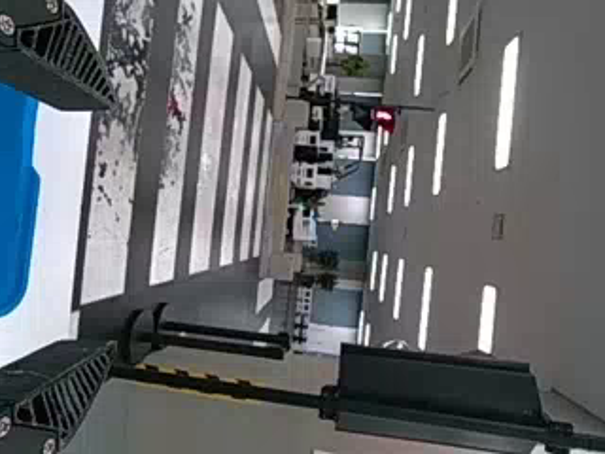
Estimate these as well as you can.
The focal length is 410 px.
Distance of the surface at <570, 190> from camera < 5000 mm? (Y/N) Y
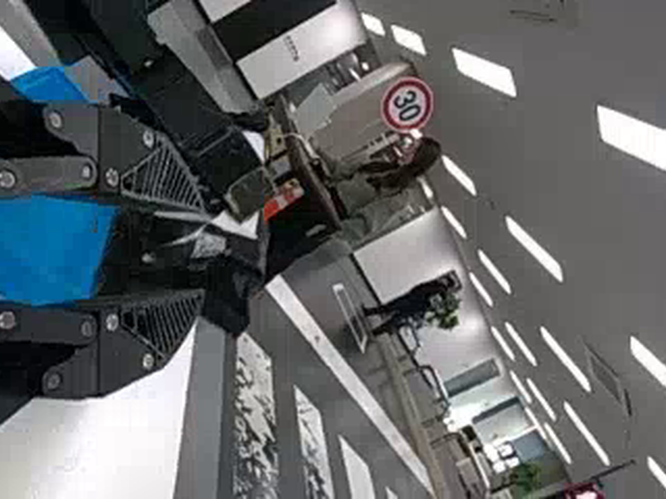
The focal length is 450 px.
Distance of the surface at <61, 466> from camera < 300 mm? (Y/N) N
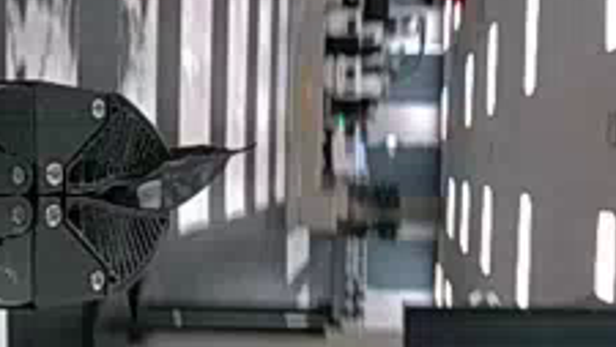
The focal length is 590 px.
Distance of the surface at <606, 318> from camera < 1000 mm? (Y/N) N
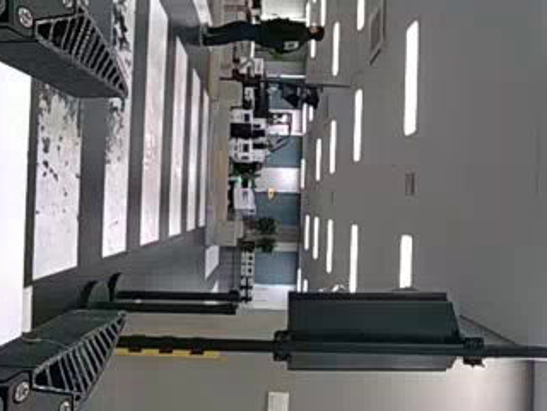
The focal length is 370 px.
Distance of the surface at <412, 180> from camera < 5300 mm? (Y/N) Y
